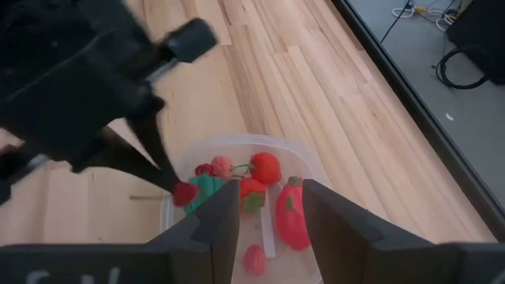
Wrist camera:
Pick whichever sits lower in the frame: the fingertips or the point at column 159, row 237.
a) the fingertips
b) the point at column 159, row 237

b)

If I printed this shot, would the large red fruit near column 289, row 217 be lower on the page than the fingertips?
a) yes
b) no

a)

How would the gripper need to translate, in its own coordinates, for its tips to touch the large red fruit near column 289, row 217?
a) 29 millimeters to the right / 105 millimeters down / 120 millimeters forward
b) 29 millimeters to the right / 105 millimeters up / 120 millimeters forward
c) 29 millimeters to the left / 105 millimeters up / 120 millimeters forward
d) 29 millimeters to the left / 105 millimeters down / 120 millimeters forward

a)

